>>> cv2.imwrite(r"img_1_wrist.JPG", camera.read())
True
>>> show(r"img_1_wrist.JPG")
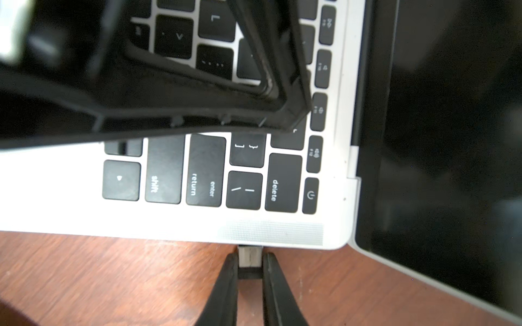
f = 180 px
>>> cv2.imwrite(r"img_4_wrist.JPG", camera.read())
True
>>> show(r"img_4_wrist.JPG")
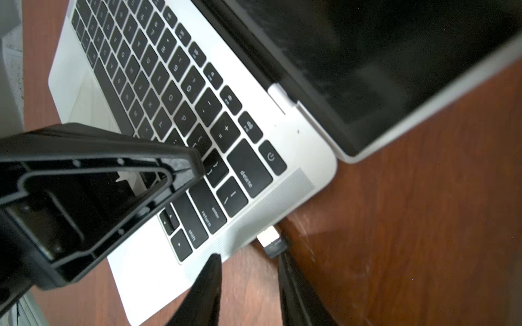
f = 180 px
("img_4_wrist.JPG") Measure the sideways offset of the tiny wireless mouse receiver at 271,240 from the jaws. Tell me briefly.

Something like 0.3 inches right.

